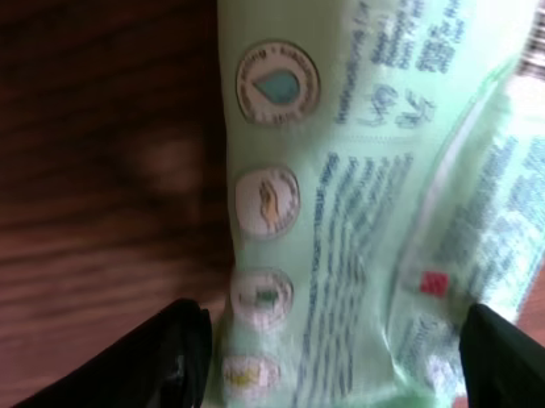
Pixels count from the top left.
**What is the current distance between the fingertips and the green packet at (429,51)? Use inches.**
2.5

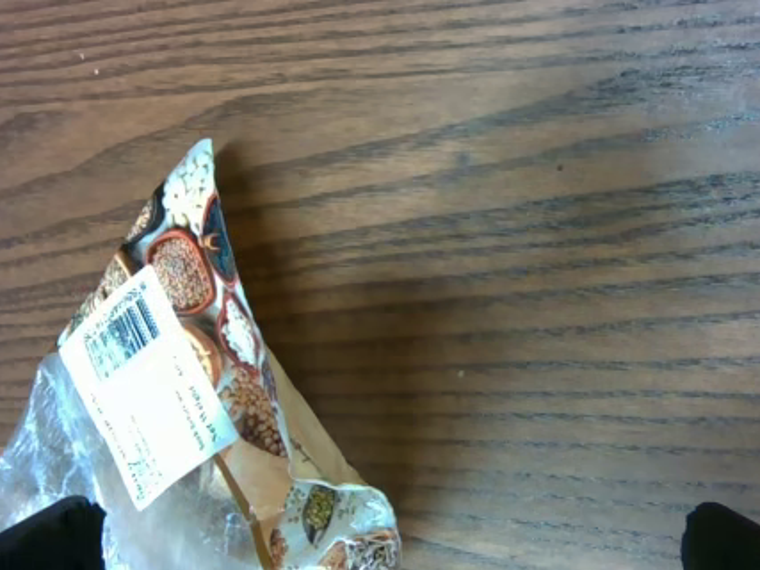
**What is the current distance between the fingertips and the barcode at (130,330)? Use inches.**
3.5

